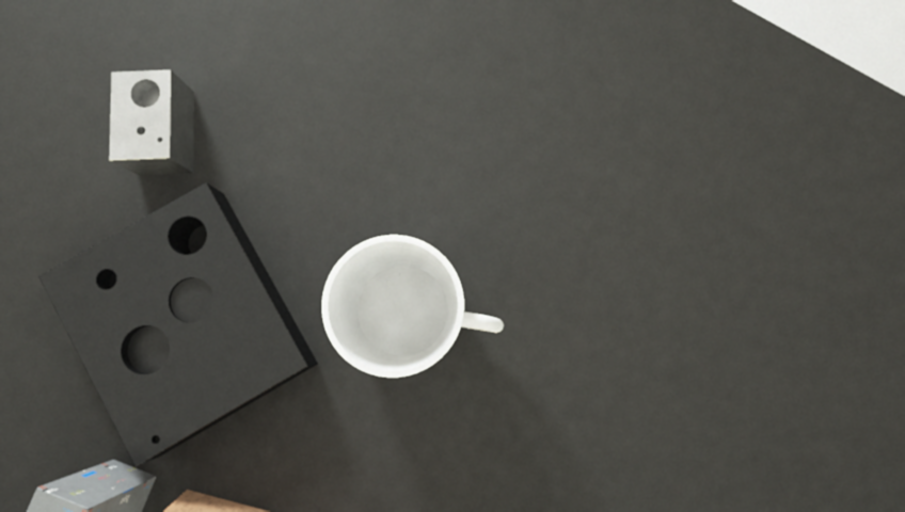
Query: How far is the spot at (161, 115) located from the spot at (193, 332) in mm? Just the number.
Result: 175
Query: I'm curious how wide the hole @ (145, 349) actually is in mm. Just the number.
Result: 38
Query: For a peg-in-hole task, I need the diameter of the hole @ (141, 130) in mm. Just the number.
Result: 7
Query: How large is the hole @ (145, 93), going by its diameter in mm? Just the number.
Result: 24
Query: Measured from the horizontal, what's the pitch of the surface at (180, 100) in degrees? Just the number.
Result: 90
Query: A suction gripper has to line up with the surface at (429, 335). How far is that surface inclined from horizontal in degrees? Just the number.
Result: 1
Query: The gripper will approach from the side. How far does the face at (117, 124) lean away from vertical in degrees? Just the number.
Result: 90
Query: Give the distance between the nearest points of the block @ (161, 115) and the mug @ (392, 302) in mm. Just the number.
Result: 170
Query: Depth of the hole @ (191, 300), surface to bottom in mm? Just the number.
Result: 4
